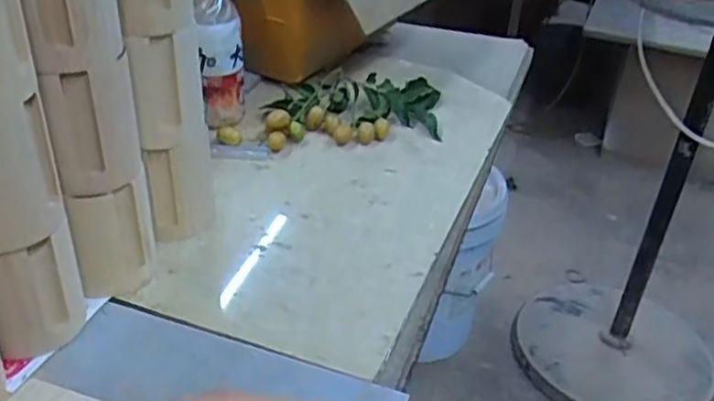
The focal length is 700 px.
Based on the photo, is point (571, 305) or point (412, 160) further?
point (571, 305)

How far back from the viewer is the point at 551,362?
1.467 meters

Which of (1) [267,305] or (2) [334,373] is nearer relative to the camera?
(2) [334,373]

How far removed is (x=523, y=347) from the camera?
1.506 metres

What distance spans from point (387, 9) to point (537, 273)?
104.2 centimetres

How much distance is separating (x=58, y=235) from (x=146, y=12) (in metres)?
0.179

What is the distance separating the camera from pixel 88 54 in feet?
1.566

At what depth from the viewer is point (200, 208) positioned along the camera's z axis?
645mm

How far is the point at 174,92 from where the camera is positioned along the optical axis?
57.3 centimetres

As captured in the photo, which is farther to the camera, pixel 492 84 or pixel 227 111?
pixel 492 84

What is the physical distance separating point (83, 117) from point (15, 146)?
0.065m

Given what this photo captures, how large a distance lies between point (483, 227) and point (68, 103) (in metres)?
0.927

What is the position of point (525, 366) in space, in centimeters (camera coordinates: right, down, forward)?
(36.1, 35.5, 148.9)

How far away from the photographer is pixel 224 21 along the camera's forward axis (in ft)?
2.498

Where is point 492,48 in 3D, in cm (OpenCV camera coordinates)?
(21.8, -24.3, 111.6)

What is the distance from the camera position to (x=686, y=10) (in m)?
1.314

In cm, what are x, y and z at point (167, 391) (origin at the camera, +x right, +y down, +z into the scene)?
(-13.5, 13.6, 49.6)

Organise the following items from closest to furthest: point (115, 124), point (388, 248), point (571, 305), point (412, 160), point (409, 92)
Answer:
point (115, 124), point (388, 248), point (412, 160), point (409, 92), point (571, 305)

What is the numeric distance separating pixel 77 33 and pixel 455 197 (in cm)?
41.0

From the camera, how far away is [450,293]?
1.388 metres

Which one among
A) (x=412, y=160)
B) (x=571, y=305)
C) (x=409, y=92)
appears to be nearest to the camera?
(x=412, y=160)

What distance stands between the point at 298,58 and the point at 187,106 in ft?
1.046

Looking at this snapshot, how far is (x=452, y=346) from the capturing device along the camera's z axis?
1.461 meters
